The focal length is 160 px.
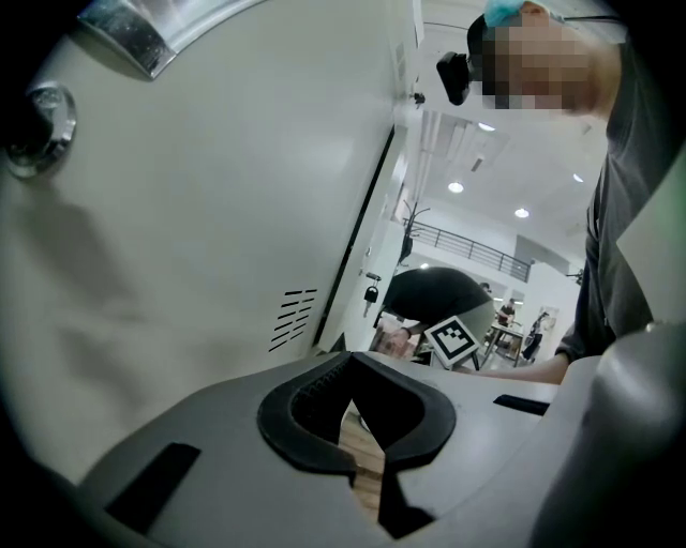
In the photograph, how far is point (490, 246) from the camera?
185.68 inches

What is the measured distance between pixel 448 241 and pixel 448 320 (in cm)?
634.5

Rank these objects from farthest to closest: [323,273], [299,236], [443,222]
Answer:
[443,222], [323,273], [299,236]

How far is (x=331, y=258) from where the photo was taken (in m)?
0.199

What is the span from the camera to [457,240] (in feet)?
17.222

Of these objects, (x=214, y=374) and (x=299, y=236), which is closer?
(x=214, y=374)

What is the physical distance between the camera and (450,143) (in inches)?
125.50

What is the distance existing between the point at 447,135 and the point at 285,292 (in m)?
5.219

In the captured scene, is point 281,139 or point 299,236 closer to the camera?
point 281,139

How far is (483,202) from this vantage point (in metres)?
4.316

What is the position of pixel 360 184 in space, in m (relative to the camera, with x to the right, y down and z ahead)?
(0.015, -0.119, 0.200)

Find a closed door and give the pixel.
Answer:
[193,236]

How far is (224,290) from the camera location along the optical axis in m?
0.070

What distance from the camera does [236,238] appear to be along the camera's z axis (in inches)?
2.66

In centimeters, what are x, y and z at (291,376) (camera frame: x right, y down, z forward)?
(-3.0, 5.3, 7.2)

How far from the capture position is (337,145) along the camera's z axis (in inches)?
4.51
